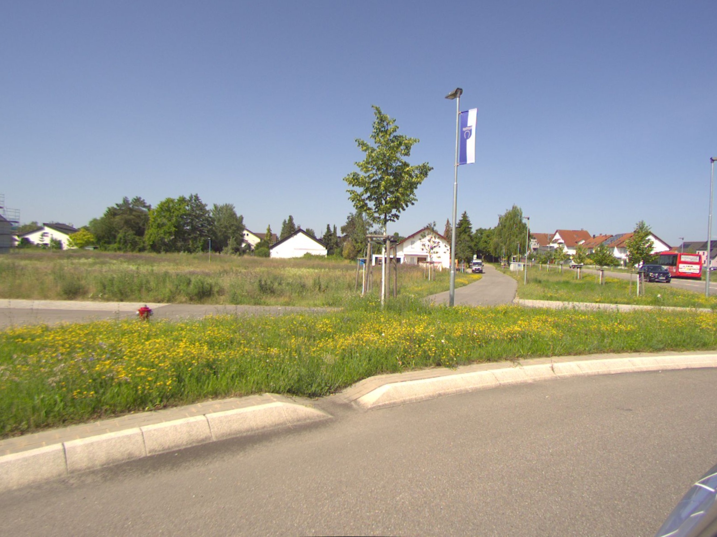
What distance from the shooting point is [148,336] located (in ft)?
19.9

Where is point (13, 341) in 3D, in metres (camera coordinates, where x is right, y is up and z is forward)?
(-4.28, -0.87, 5.47)

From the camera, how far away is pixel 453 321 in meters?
8.28

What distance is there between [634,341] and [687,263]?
55964 mm

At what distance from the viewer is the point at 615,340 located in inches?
284

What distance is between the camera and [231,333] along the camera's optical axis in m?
6.39

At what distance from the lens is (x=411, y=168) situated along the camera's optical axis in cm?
954

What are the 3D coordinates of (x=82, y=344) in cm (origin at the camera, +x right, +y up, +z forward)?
(-331, -87, 529)

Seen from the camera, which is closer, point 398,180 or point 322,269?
point 398,180

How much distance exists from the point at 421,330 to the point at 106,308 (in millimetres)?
13342

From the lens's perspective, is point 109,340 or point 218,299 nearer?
point 109,340

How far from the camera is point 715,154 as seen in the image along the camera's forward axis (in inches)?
835

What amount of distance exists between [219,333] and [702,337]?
7.97 meters

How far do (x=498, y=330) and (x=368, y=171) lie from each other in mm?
4305

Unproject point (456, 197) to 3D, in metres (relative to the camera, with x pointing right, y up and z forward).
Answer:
(2.85, 2.01, 12.94)

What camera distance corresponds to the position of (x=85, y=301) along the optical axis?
56.2ft

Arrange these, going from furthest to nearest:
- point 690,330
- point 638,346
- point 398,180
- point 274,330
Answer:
point 398,180, point 690,330, point 638,346, point 274,330

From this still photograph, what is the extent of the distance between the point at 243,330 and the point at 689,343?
7337 mm

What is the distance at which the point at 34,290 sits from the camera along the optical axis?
18474mm

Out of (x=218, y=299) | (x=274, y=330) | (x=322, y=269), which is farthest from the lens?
(x=322, y=269)

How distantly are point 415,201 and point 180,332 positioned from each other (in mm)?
5750

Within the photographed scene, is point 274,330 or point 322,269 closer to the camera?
point 274,330

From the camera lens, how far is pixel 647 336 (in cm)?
744
